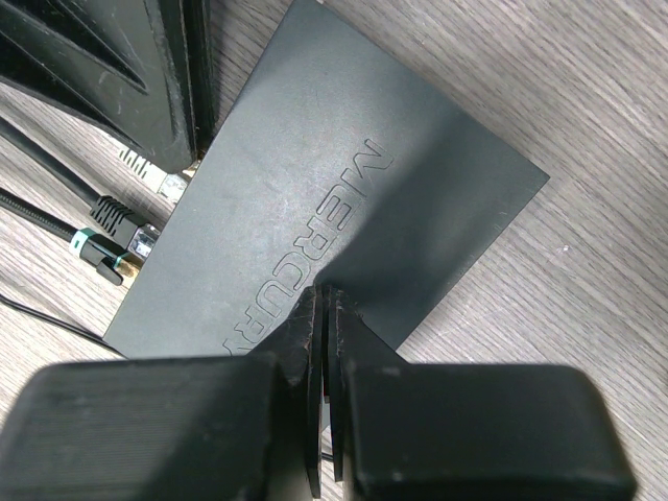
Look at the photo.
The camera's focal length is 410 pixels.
What depth would a depth sensor at the camera report for the surface at (170, 111)?
13.0 centimetres.
Can you tell how far the surface at (519, 171) is from the camera?
13.1 centimetres.
What's nearer the camera in this picture, the surface at (570, 323) or the surface at (111, 124)?
The surface at (111, 124).
Estimate the real-world distance between the surface at (206, 25) and the surface at (476, 150).
9.6 centimetres.
Is it the case that the surface at (476, 150) lies farther from the camera than the surface at (541, 205)?
No.
How far does the camera sit from the surface at (206, 25)?
13.0 centimetres.
Kindly provide the distance between the surface at (570, 323) and the surface at (170, 111).
17.1 centimetres.
